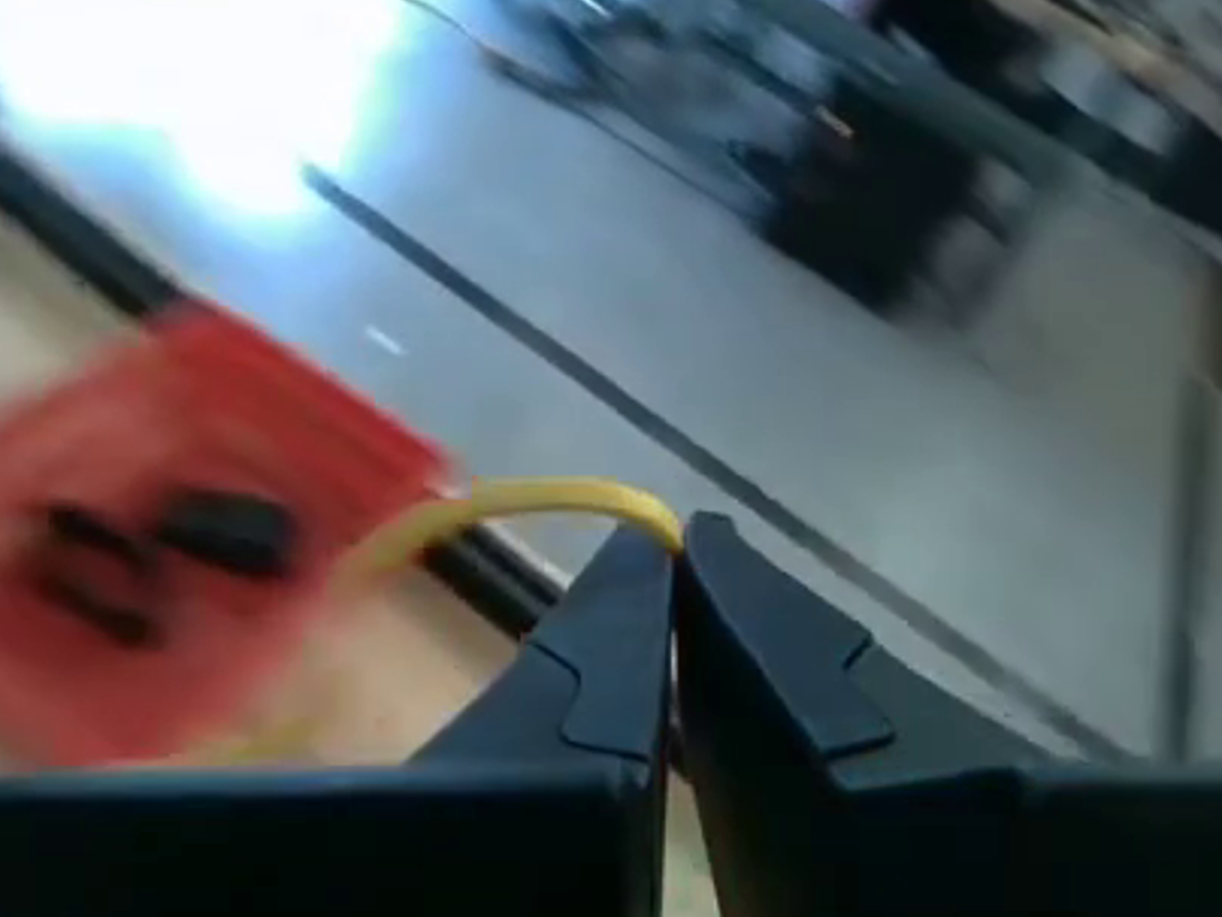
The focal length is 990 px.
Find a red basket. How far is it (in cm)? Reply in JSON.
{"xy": [195, 407], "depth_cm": 36.4}
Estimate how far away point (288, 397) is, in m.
0.359
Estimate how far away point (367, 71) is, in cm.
270.6
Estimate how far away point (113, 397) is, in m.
0.326
